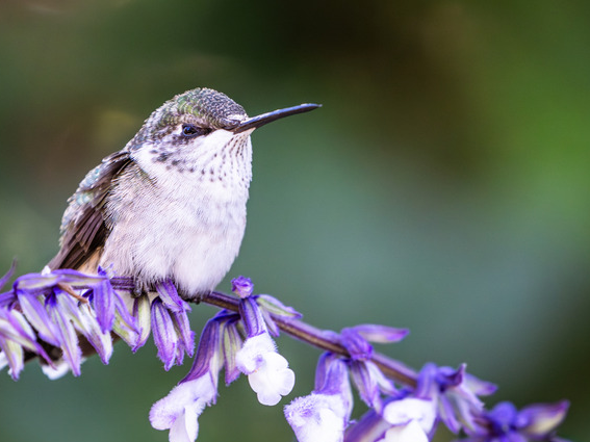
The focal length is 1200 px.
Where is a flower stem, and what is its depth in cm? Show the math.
Location: (321, 339)
Endpoints: (206, 295), (416, 379)
Size in the image = sqrt((416 - 206)^2 + (379 - 295)^2) = 226 px
Real size ≈ 4.3 cm
Distance = focal length * real size / size in the image = 1200 * 4.3 / 226 = 22.8 cm
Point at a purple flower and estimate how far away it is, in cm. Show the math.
Location: (194, 387)
Endpoints: (170, 441), (228, 314)
Size in the image = sqrt((228 - 170)^2 + (441 - 314)^2) = 140 px
Real size ≈ 2.5 cm
Distance = focal length * real size / size in the image = 1200 * 2.5 / 140 = 21.4 cm
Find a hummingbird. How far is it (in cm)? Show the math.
Location: (170, 197)
Endpoints: (93, 271), (307, 103)
Size in the image = sqrt((307 - 93)^2 + (271 - 103)^2) = 272 px
Real size ≈ 5.7 cm
Distance = focal length * real size / size in the image = 1200 * 5.7 / 272 = 25.1 cm
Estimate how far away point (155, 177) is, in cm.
25.1
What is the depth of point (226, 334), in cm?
22.1
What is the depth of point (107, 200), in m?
0.256
